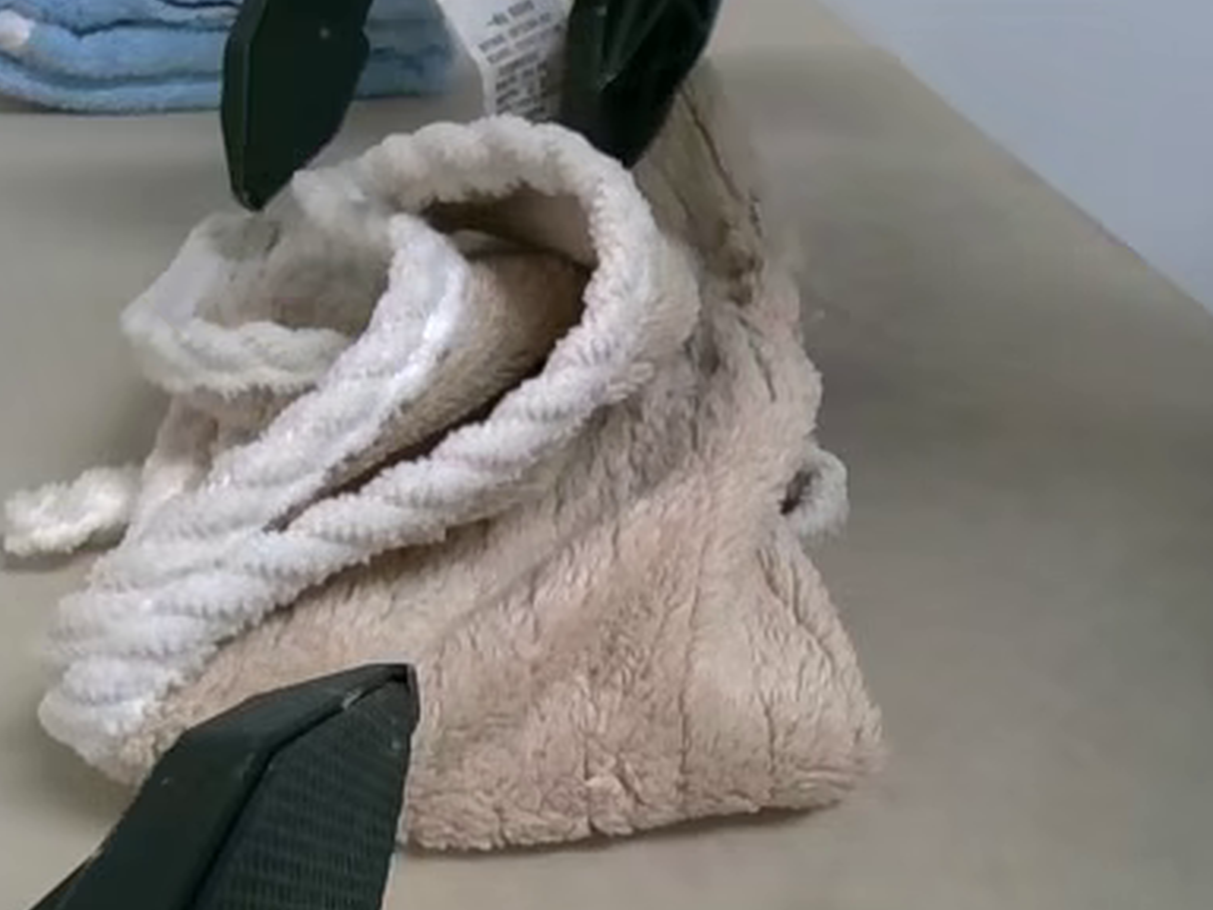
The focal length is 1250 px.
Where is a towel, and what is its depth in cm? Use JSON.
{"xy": [513, 570], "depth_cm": 16.6}
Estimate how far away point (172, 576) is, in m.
0.150
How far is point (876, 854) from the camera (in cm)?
16.2
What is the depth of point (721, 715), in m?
0.158
